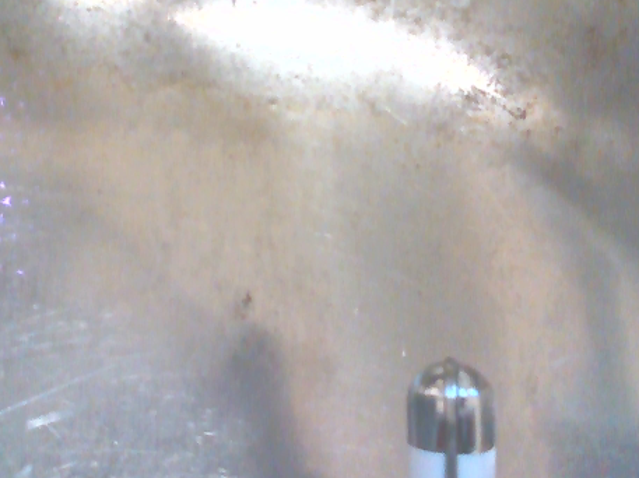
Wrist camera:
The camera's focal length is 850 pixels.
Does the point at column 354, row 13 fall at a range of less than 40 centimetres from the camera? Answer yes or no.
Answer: yes
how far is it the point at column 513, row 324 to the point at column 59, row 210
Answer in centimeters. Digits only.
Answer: 10.4
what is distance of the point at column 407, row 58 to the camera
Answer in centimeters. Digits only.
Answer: 17.6
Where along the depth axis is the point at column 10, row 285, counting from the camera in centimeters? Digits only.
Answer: 15.1
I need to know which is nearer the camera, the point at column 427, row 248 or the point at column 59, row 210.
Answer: point at column 59, row 210
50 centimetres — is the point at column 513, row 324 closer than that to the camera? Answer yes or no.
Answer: yes
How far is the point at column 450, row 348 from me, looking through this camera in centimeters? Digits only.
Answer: 19.0
